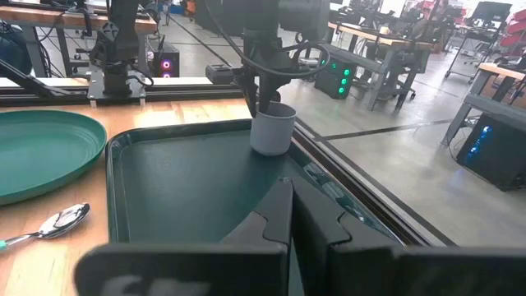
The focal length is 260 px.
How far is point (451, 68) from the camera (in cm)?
490.5
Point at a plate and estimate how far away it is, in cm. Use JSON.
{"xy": [52, 140], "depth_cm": 47.8}
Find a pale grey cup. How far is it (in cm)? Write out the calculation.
Position in the image: (273, 123)
Edge pixels: (267, 155), (277, 102)
Size in the image = sqrt((277 - 267)^2 + (155 - 102)^2) = 54 px
Actual size: about 11.4 cm
Distance from the camera = focal length * actual size / size in the image = 260 * 11.4 / 54 = 54.9 cm
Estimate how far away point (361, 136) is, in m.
2.725
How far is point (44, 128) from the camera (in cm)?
49.4
